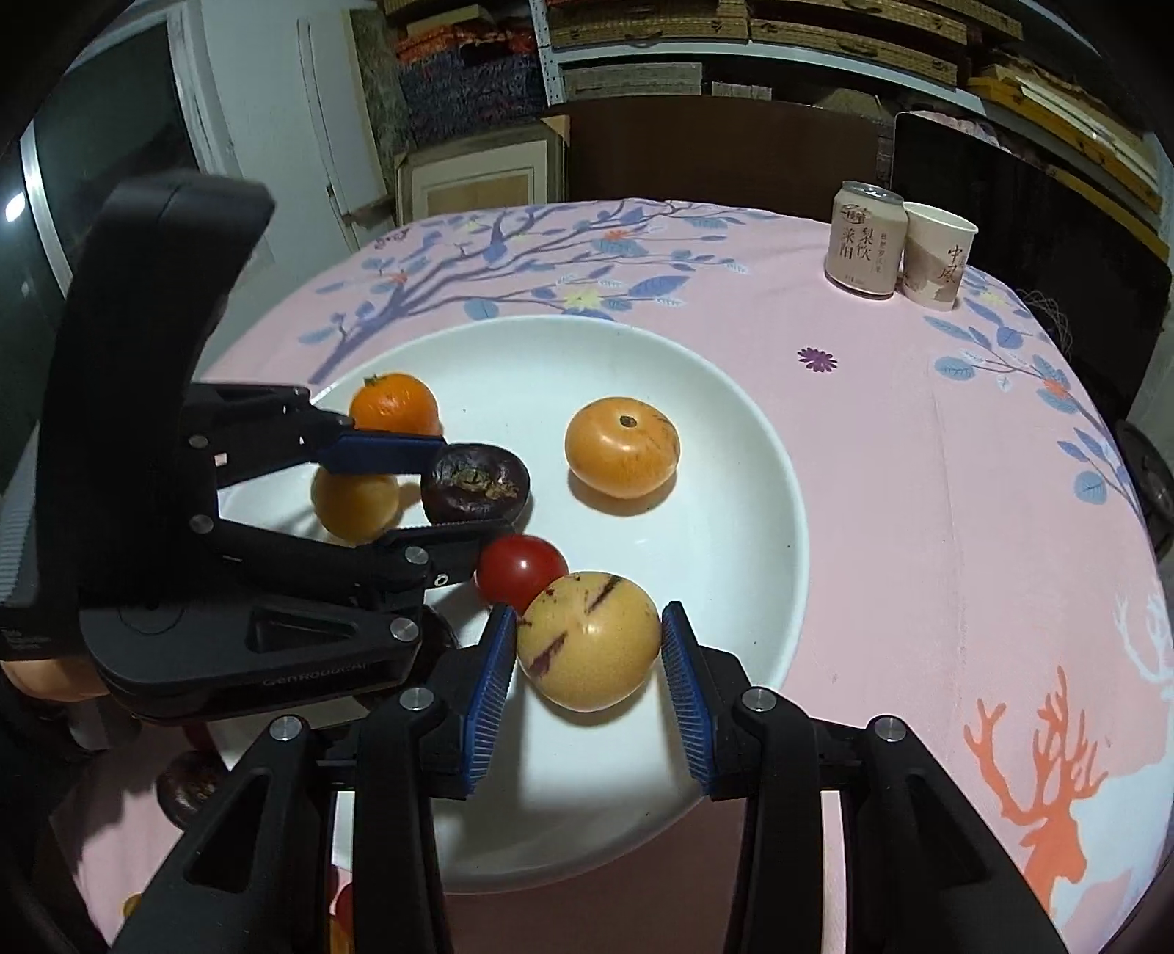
closest to cam between the pale yellow fruit at [588, 634] and the paper cup at [943, 256]?
(a) the paper cup
(b) the pale yellow fruit
-> b
What depth does the camera see the white plate at [577, 789] at?
(a) 5.6 centimetres
(b) 8.0 centimetres
(c) 11.3 centimetres
-> c
What width must the gripper clear to close on the pale yellow fruit at [588, 634]?
(a) 3.9 centimetres
(b) 1.1 centimetres
(c) 2.1 centimetres
(d) 0.6 centimetres
-> a
How much distance separates the camera from the large orange at [389, 402]?
(a) 40.7 centimetres
(b) 8.9 centimetres
(c) 19.1 centimetres
-> c
How far is it from the large orange at [389, 402] over to the paper cup at [943, 256]?
(a) 76.7 centimetres
(b) 143.4 centimetres
(c) 41.1 centimetres
-> c
What is the Euclidean distance between the pale yellow fruit at [588, 634] and the white plate at [577, 789]?
(a) 2.6 centimetres
(b) 5.1 centimetres
-> b
